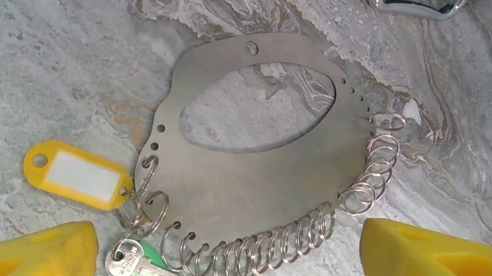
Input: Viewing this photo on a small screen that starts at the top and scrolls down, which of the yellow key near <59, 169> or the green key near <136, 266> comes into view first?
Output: the yellow key
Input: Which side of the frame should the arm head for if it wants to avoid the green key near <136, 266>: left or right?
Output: right
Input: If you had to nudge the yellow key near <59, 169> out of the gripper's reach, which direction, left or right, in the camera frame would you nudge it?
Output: left
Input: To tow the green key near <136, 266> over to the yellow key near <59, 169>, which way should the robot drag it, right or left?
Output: left
